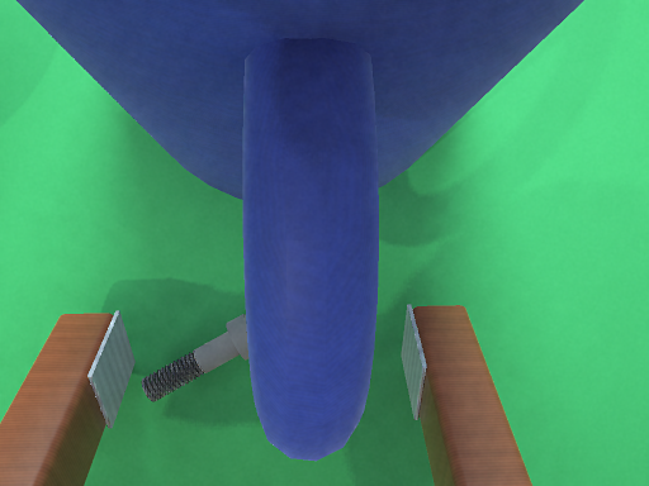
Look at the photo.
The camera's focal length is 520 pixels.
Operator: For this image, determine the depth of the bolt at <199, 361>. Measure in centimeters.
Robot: Around 11.1 centimeters
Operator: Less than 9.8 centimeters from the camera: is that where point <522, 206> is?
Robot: No
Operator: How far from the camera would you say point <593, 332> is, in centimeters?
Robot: Around 12.5 centimeters
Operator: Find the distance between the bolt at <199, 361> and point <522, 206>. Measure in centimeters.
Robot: Around 8.4 centimeters
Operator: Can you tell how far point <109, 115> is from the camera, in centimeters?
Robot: Around 12.1 centimeters
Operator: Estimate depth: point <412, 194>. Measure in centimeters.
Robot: Around 12.5 centimeters
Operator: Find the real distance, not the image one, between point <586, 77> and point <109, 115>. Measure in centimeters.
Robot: Around 11.7 centimeters
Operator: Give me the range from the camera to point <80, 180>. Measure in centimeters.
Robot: Around 12.0 centimeters
